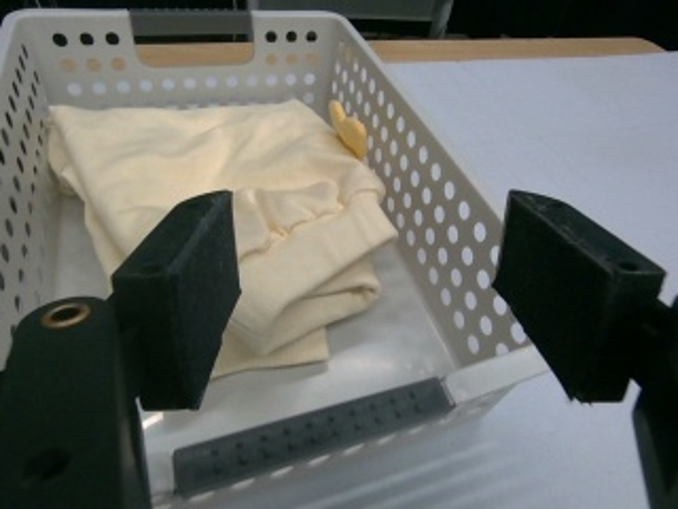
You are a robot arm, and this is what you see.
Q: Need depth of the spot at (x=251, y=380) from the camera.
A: 0.218m.
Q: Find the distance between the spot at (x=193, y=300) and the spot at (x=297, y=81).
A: 0.303m.
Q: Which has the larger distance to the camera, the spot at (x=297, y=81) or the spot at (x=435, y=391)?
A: The spot at (x=297, y=81).
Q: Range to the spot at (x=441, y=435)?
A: 0.212m.
